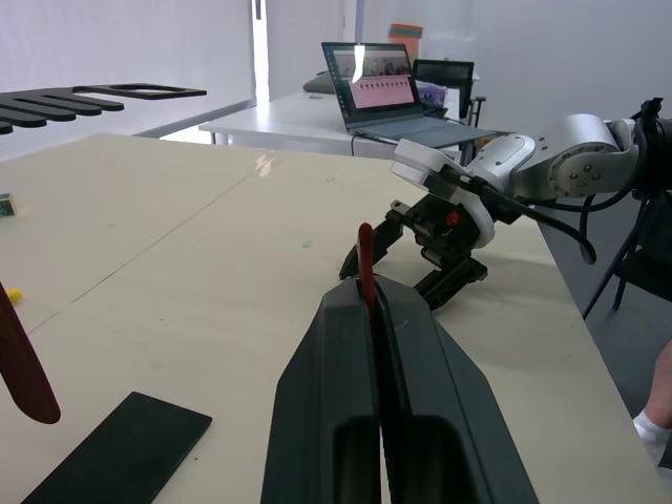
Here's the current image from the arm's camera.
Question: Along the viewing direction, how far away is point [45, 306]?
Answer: 322 millimeters.

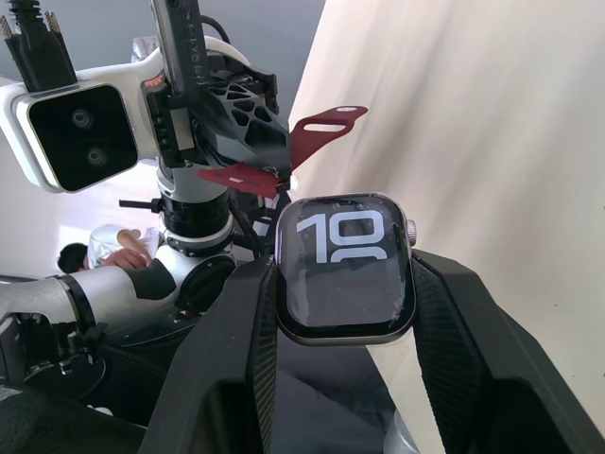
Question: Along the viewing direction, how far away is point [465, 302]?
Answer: 70 millimeters.

